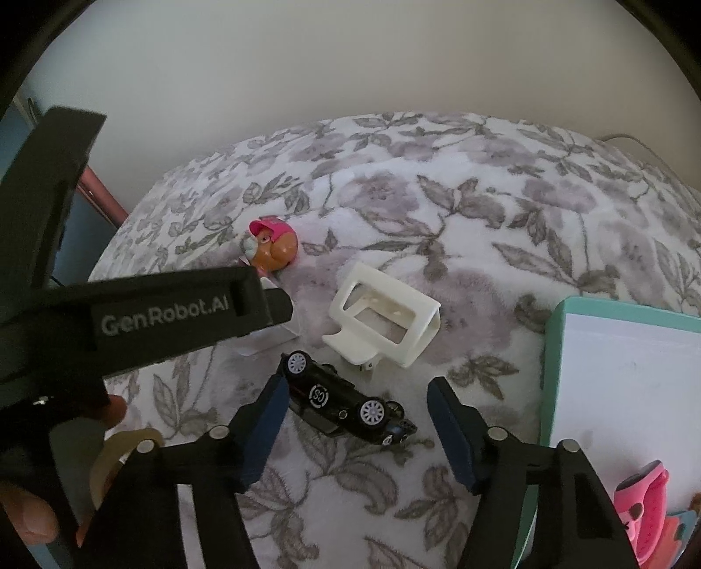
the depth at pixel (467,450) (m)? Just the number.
0.068
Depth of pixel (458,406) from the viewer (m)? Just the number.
0.088
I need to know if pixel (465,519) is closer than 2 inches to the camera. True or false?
False
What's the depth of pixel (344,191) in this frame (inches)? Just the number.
8.7
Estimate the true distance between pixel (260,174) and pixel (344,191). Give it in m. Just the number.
0.155
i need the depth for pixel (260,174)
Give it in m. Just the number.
0.301
